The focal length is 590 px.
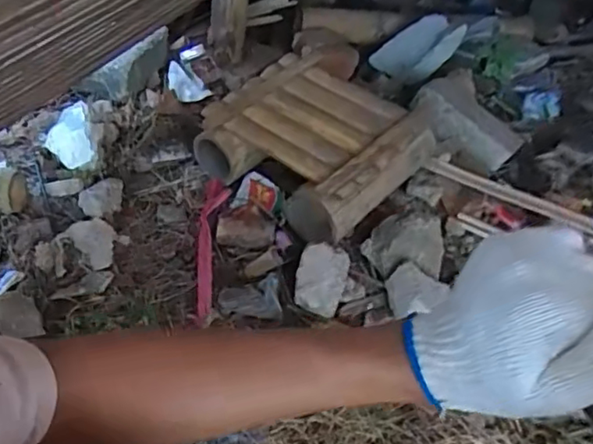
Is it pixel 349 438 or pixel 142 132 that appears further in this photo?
pixel 142 132

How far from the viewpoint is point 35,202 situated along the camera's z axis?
876mm

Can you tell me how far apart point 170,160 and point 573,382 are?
0.811m

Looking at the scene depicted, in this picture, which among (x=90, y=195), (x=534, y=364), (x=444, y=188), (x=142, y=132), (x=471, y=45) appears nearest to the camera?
(x=534, y=364)

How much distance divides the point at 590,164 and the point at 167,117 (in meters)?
0.849

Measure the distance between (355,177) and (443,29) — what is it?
0.623m

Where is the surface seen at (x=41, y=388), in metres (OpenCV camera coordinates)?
(-0.158, 0.104, 0.343)

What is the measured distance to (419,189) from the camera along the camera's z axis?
1126 millimetres

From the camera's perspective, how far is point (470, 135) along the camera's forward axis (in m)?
1.211

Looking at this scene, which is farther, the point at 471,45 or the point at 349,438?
the point at 471,45

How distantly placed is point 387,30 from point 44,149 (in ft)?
3.005

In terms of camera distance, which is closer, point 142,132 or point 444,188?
point 142,132

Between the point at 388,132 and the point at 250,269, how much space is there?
32.0 centimetres

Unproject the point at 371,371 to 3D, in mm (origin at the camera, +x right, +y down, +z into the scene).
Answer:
(43, 92, 375)

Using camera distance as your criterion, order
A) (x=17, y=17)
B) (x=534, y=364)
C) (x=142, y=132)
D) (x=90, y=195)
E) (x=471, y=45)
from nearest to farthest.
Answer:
(x=534, y=364)
(x=17, y=17)
(x=90, y=195)
(x=142, y=132)
(x=471, y=45)

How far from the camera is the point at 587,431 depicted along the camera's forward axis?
32.57 inches

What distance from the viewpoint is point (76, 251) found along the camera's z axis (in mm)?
841

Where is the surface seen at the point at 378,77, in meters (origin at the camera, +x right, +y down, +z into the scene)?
(0.166, -0.314, 1.377)

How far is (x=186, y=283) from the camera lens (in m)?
0.874

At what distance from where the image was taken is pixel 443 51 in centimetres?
142.7

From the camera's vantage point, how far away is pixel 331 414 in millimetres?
763

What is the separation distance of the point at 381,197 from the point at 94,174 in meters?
0.466

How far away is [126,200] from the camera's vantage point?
3.052ft
